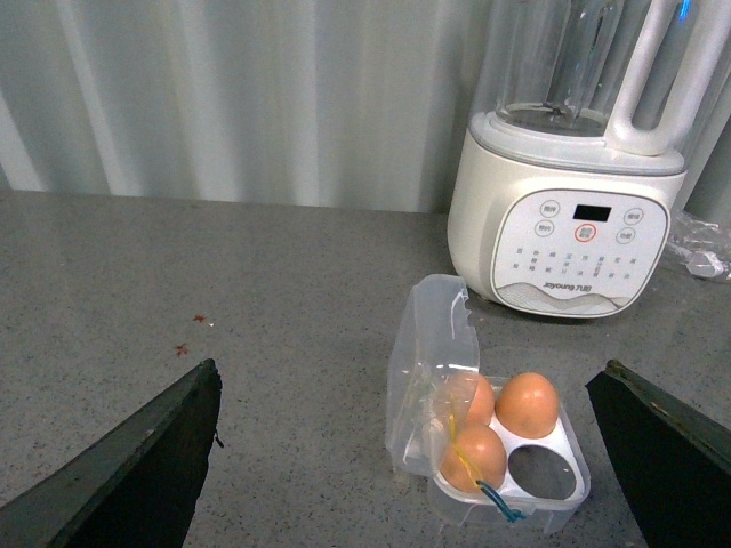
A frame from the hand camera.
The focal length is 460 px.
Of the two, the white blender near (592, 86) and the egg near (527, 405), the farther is the white blender.
